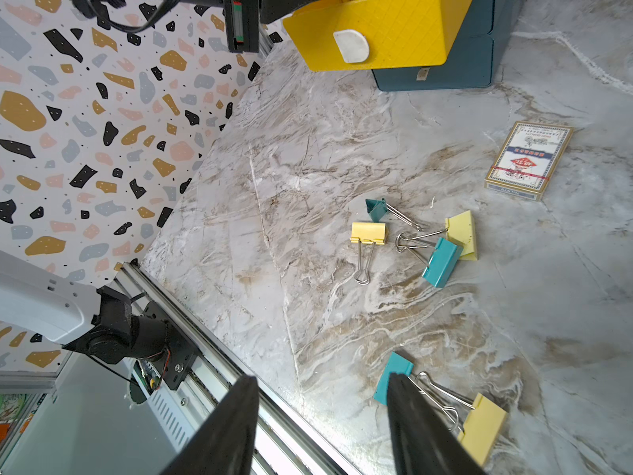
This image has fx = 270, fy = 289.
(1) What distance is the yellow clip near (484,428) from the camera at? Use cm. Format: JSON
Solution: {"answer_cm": 23.5}
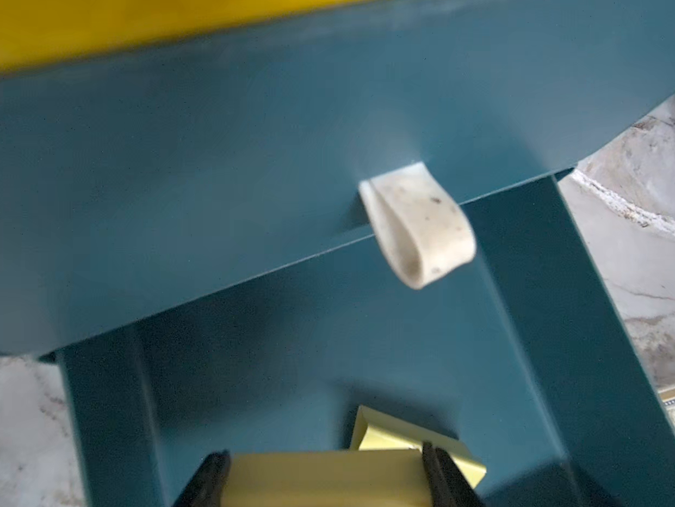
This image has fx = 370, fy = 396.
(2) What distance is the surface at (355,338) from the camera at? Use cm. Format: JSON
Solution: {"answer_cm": 17.7}
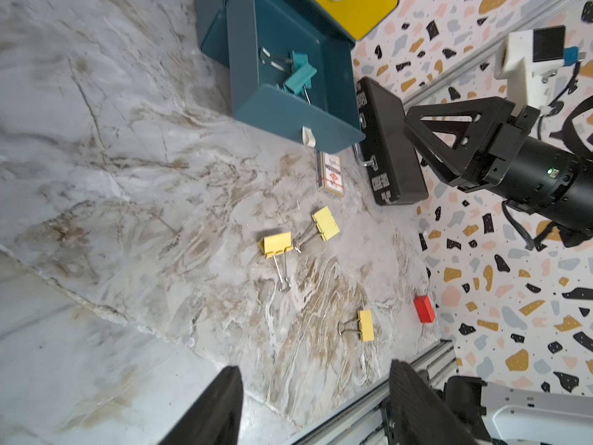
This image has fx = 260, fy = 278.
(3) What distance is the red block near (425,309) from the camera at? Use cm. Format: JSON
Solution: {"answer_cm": 61.4}
